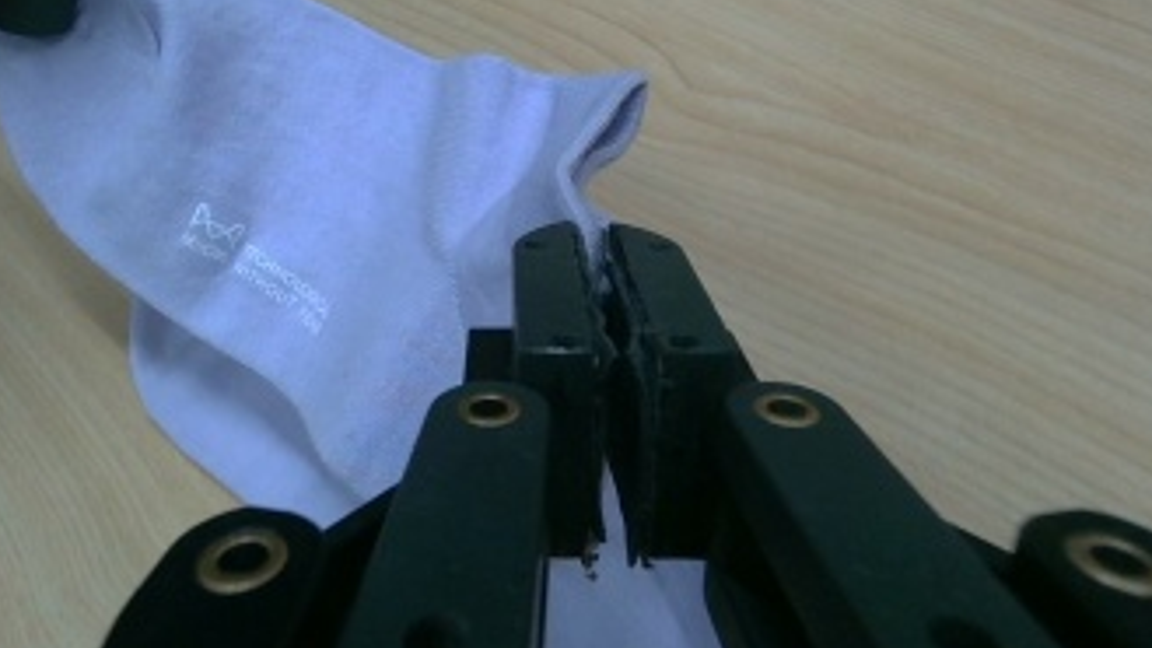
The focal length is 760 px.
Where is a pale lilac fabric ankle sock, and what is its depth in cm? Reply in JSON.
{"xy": [292, 239], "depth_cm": 16.4}
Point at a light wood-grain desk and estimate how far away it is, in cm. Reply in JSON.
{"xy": [919, 82], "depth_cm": 23.3}
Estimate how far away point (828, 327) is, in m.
0.19
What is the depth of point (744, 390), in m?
0.07
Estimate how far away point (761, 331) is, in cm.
19.1
